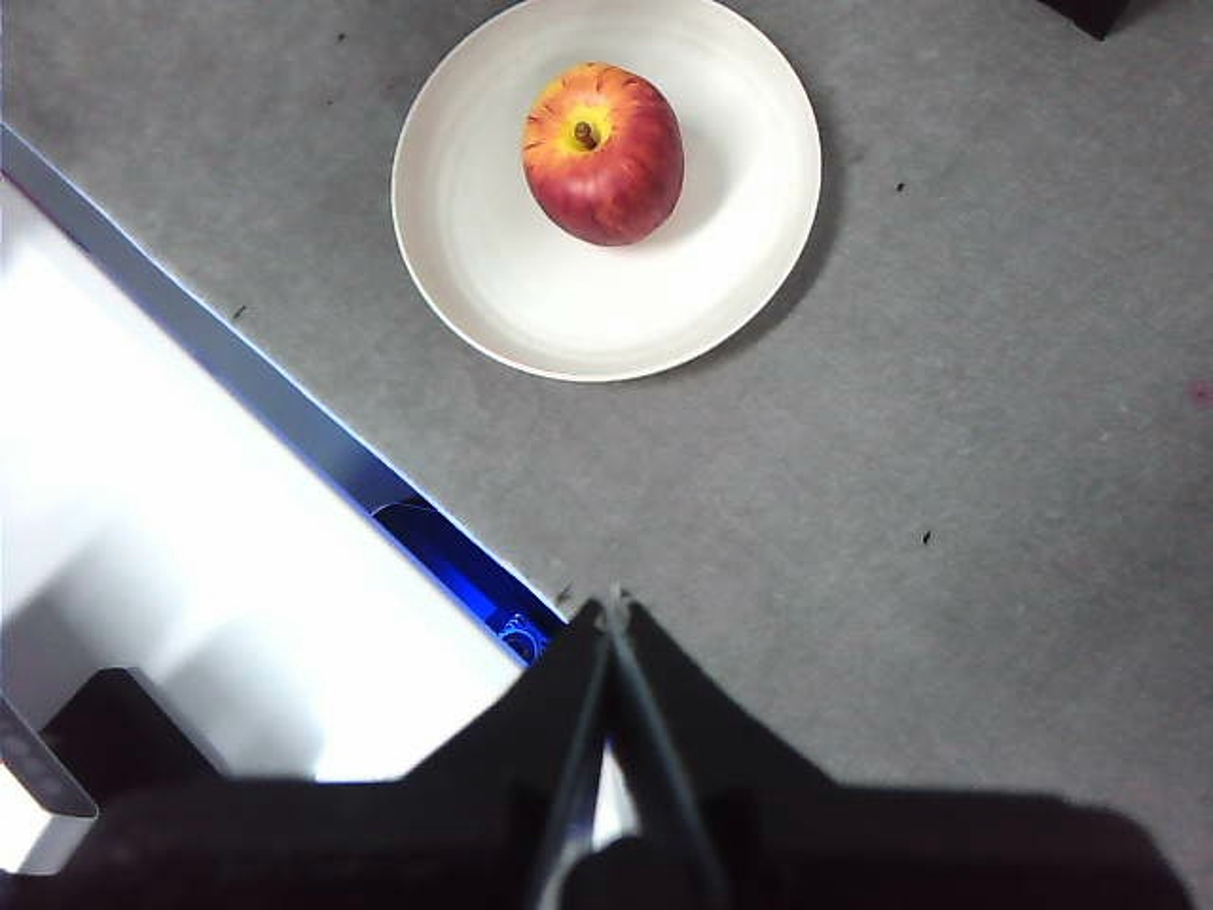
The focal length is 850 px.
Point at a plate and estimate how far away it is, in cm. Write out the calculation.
Position in the image: (554, 304)
Endpoints: (391, 190), (817, 190)
Span in the image = 817 − 391 = 426 px
Real span ≈ 20.2 cm
Distance = focal length × real span ÷ span in the image = 850 × 20.2 ÷ 426 = 40.3 cm
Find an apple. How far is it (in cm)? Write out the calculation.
Position in the image: (599, 133)
Endpoints: (522, 154), (683, 154)
Span in the image = 683 − 522 = 161 px
Real span ≈ 6.9 cm
Distance = focal length × real span ÷ span in the image = 850 × 6.9 ÷ 161 = 36.4 cm
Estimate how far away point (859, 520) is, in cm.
37.8
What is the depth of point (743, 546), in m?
0.38
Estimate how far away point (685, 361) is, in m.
0.38
